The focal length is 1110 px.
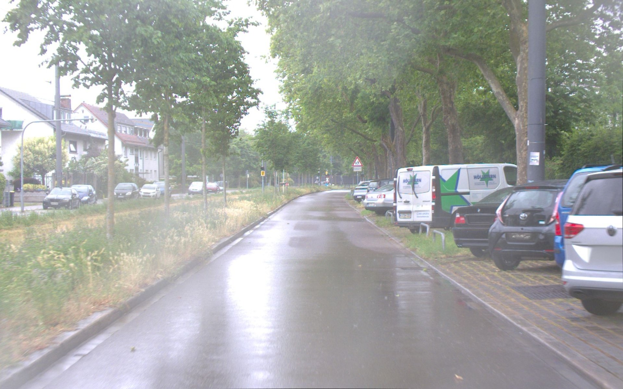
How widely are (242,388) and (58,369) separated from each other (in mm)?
1746

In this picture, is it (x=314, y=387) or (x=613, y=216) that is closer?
(x=314, y=387)

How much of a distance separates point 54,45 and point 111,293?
222 inches

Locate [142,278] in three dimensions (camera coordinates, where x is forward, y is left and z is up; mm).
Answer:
(14326, 2147, -1123)

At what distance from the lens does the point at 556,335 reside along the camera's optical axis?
35.3 ft

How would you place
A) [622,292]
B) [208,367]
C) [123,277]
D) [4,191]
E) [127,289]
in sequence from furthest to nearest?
[4,191] → [123,277] → [127,289] → [622,292] → [208,367]

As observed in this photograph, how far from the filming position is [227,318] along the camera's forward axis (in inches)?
478

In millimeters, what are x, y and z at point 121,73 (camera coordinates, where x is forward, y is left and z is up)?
(16938, 2863, 1780)

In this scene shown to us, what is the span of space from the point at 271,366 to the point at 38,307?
9.88 ft

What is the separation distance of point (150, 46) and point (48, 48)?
5.69 feet

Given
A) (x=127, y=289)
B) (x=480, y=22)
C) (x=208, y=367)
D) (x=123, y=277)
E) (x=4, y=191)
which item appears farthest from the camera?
(x=4, y=191)

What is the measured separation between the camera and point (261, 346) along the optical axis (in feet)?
32.9

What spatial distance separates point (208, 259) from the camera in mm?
20173

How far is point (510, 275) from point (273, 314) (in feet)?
20.2

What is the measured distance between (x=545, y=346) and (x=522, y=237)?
7.36 metres

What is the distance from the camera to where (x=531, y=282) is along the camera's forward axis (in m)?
16.4

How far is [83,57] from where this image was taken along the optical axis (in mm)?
17014

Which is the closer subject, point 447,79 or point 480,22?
point 480,22

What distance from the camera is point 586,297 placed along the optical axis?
11.4 m

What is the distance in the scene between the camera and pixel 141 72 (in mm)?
17244

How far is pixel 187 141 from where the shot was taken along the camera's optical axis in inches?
946

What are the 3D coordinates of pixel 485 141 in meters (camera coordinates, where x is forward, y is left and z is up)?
(63.48, -10.08, 2.76)

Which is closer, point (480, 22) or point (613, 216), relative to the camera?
point (613, 216)
